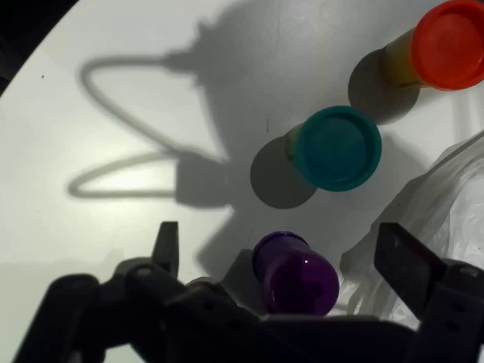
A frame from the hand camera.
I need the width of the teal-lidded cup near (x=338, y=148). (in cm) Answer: 5.1 cm.
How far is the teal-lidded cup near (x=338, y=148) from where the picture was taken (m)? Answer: 0.221 m.
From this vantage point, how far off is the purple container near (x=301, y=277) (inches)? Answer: 8.7 in.
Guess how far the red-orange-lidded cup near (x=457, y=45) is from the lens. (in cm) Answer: 21.9 cm.
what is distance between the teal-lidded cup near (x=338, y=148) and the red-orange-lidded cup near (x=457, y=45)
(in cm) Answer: 9.3 cm.
